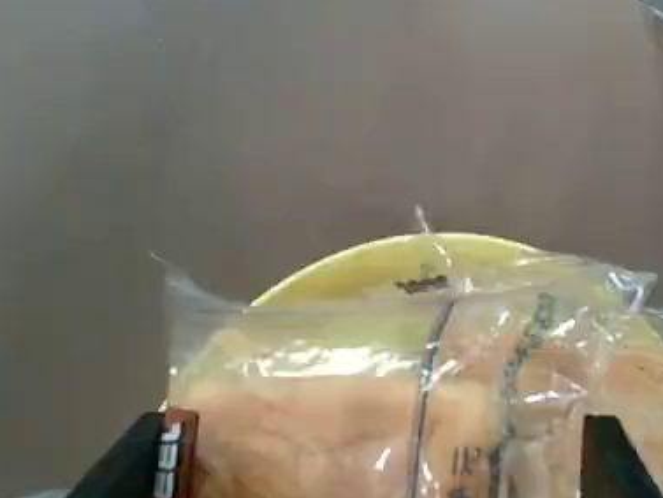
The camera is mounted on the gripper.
the point at (554,363) depth value:
0.154 meters
distance camera to the point at (408,175):
0.229 meters
the point at (211,488) camera range:
0.142 meters
the point at (653,470) ↔ the point at (215,349) distance:
0.107 meters
the point at (95,226) to the point at (211,488) straight line:
0.099 meters
camera-to-point at (95,226) distance:
0.211 meters
sensor-to-point at (563,201) distance:
0.236 meters
